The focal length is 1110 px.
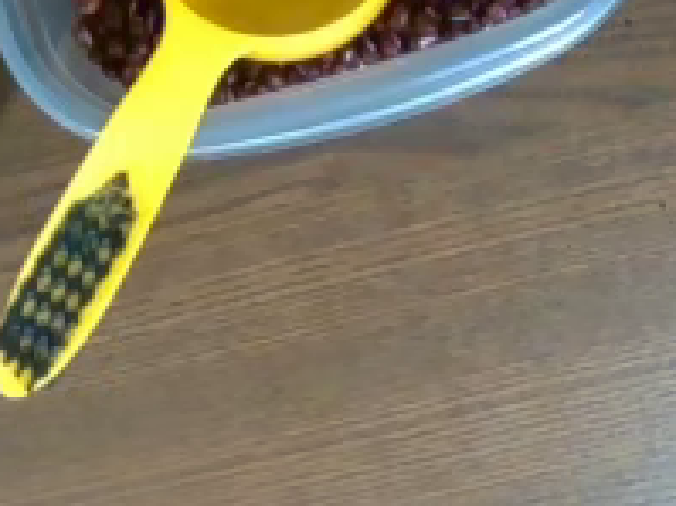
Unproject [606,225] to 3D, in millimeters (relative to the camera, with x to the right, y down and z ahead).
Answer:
(78, -8, 323)

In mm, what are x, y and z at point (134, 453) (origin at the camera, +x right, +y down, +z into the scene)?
(-61, 59, 340)

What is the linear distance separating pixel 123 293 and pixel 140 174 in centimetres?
9.2

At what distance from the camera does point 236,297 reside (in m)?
0.333

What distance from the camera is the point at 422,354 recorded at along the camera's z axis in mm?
330

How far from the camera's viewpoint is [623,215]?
1.056 feet

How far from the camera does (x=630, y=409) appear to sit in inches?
12.83

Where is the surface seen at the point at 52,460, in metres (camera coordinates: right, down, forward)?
(-0.086, 0.062, 0.342)

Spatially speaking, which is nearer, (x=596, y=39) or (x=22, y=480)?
(x=596, y=39)

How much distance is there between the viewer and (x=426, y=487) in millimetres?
333

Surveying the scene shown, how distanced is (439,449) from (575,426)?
40 mm

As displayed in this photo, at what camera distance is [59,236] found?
9.87 inches

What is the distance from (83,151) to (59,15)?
6.7 centimetres

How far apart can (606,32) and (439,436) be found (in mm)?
128

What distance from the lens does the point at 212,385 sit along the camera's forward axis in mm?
336

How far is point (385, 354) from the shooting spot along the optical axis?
0.331 meters

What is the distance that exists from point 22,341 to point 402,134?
129mm

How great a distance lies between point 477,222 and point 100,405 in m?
0.126

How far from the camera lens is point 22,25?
0.258 metres
